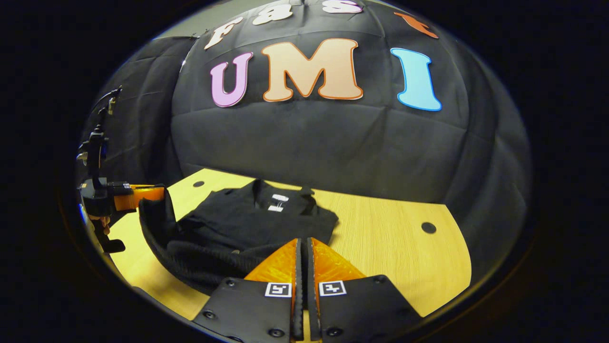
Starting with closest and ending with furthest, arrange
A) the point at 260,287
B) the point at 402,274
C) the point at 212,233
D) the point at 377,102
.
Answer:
the point at 260,287 < the point at 402,274 < the point at 212,233 < the point at 377,102

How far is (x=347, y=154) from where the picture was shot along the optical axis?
0.483m

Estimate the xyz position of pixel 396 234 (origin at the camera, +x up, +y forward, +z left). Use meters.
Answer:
(-0.127, 0.300, -0.222)

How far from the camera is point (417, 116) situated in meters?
0.336

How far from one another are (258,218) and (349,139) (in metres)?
0.373

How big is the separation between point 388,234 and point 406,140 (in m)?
0.322

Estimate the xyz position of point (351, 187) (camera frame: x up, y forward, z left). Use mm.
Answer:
(-3, 527, -175)

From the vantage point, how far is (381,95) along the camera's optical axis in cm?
35.4

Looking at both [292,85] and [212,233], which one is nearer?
[212,233]

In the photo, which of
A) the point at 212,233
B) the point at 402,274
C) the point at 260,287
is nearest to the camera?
the point at 260,287

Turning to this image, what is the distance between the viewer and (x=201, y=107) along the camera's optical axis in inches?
23.35

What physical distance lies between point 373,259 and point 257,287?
267mm

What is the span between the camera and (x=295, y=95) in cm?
44.5

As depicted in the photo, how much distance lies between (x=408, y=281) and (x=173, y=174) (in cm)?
132.4

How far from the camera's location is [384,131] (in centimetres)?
40.4

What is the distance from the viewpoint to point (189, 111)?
632mm

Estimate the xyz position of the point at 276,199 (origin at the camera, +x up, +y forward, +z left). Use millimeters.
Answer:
(-44, 468, 75)

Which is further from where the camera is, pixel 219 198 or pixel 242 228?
pixel 219 198

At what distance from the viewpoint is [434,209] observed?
36.1 cm

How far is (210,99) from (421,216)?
1001 mm

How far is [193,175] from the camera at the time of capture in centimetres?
63.7

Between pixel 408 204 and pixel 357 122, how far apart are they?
0.329 metres

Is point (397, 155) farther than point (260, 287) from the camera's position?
Yes
